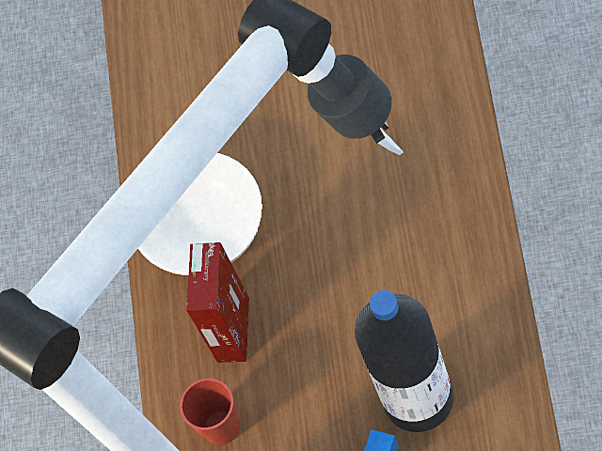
Q: From this vantage point, how far off is the spot at pixel (187, 183), in meters?
A: Roughly 1.96 m.
Q: Report the point-to-point distance between the spot at pixel (239, 423) and the spot at pixel (400, 409). Answer in meters.
A: Just about 0.23 m.
Q: I want to know how far the box at pixel (217, 302) is from the camera. Answer in meters.
A: The box at pixel (217, 302) sits about 2.46 m away.
Q: Range to the bottle at pixel (404, 361), in meters?
A: About 2.32 m from the camera.
Q: How much distance separates the camera from the cup at pixel (211, 411), in meters?
A: Around 2.58 m.
Q: Is the separation between the spot at pixel (239, 423) and the camera under 1 m? Return a boolean.
A: false
